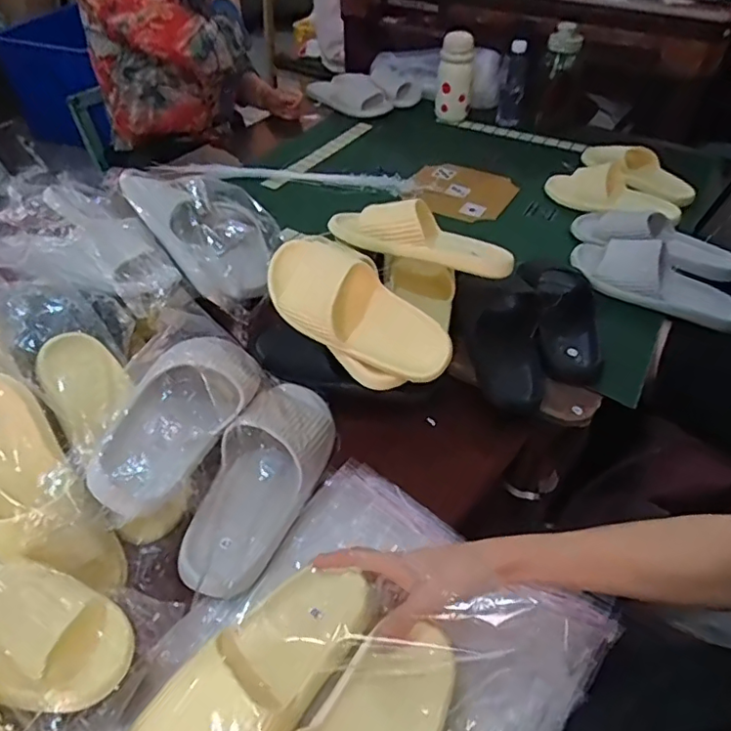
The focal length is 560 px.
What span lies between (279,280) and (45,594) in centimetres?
40.5

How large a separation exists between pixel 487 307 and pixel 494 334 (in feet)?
0.131

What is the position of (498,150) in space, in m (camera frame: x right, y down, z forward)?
(0.344, -0.553, 1.439)

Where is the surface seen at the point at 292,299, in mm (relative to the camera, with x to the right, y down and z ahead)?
(-88, -80, 677)

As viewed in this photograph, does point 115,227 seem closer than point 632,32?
Yes

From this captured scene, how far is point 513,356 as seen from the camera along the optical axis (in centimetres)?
76.6

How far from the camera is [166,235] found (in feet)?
2.622

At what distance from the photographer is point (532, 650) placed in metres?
0.446

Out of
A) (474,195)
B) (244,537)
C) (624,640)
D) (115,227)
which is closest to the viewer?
(624,640)

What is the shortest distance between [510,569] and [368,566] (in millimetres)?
124

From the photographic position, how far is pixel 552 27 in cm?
132.7

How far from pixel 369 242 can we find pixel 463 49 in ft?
2.815

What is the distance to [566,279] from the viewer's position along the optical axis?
0.851m

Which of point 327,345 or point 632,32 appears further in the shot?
point 632,32

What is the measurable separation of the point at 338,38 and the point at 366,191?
42.47 inches

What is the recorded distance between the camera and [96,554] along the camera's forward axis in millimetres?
527

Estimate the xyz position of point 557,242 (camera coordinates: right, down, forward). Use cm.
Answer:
(35.9, -22.9, 104.3)

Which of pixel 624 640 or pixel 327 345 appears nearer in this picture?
pixel 624 640

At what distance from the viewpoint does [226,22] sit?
123.9cm

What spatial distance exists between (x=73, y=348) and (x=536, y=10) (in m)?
1.329

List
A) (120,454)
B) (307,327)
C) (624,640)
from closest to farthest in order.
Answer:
(624,640) → (120,454) → (307,327)

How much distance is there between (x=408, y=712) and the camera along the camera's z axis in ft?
1.452

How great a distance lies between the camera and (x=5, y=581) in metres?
0.433
